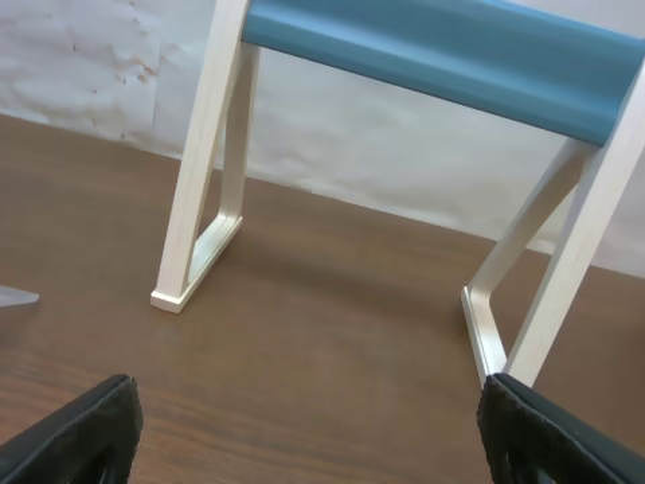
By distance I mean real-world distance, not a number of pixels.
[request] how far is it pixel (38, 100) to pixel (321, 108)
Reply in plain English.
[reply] The 3D distance between pixel (38, 100) and pixel (321, 108) comes to 15.3 inches.
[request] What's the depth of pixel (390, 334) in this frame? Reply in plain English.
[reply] Pixel (390, 334) has a depth from the camera of 16.1 inches.
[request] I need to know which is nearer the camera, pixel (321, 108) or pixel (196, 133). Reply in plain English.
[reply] In this photo, of pixel (321, 108) and pixel (196, 133), the one closer to the camera is pixel (196, 133).
